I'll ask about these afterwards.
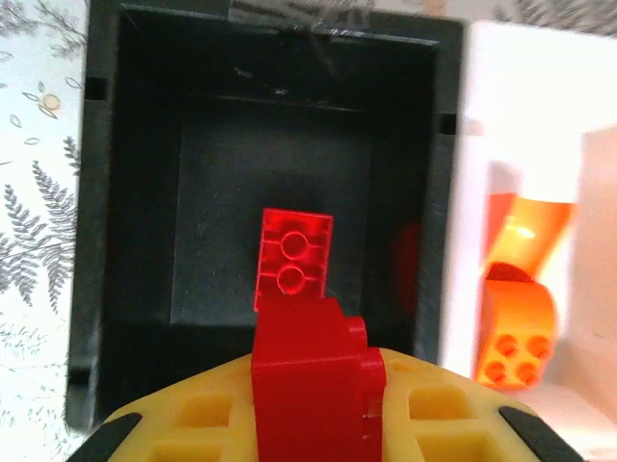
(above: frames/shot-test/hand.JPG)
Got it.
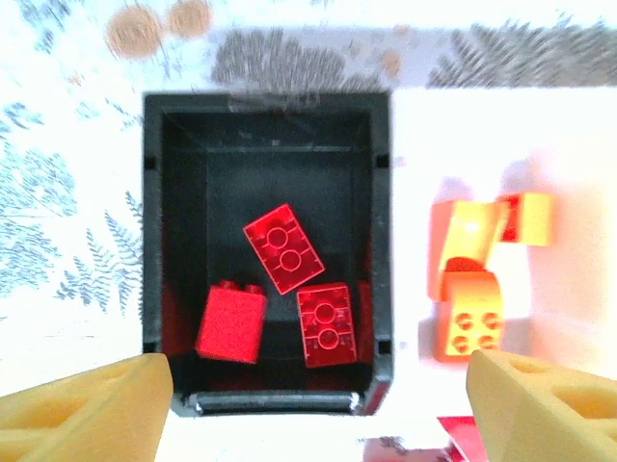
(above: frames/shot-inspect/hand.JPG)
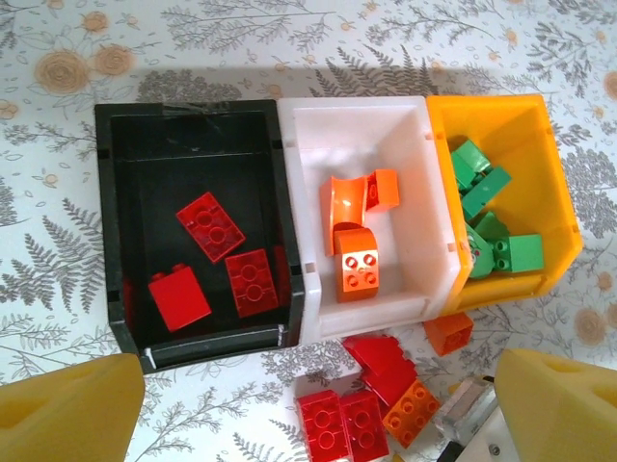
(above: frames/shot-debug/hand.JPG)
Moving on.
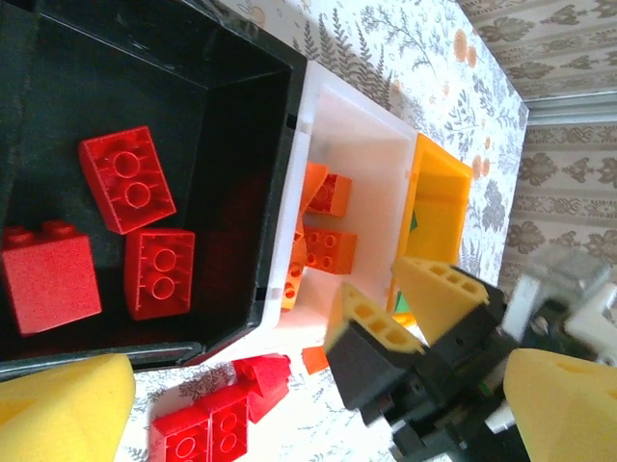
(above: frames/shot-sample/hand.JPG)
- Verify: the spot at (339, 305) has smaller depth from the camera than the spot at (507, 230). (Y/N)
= Y
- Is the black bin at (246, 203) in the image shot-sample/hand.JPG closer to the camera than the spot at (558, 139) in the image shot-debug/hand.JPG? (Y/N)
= Y
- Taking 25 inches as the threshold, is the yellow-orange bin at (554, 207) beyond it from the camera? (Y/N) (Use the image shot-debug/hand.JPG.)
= N
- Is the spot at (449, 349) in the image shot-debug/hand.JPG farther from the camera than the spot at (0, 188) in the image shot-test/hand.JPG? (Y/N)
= Y
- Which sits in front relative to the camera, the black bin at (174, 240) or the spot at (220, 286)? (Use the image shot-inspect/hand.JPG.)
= black bin at (174, 240)
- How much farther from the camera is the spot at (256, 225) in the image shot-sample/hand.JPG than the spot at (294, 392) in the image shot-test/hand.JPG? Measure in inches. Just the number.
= 5.0
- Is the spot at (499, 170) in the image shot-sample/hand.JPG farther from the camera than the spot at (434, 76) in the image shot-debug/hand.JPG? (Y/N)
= Y
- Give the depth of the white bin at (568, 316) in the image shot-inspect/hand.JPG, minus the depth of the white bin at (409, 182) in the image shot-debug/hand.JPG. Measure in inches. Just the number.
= -4.0
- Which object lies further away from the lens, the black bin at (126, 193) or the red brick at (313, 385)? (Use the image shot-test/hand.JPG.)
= black bin
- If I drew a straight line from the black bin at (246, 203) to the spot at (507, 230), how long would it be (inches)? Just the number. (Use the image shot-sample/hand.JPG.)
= 28.9
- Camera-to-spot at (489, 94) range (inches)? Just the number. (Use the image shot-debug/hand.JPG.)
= 16.4
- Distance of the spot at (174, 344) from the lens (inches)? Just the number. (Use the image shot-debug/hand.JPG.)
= 10.1
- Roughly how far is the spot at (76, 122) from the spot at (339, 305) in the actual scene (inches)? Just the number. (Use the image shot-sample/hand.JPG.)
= 6.6
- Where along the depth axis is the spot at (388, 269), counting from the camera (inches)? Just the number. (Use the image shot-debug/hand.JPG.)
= 13.7
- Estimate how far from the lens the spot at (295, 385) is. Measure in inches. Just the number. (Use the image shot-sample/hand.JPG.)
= 13.4
